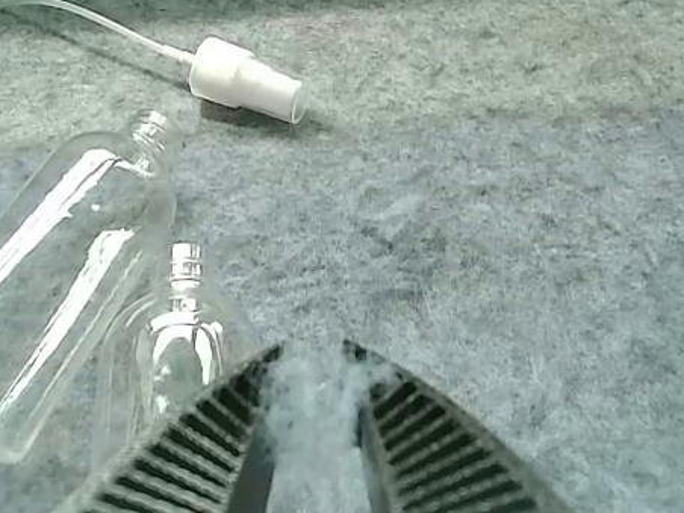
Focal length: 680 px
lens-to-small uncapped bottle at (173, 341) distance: 0.181 meters
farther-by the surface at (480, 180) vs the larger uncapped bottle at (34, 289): 0.071 meters
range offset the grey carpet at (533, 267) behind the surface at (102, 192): 0.031 meters
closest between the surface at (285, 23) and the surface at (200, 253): the surface at (200, 253)
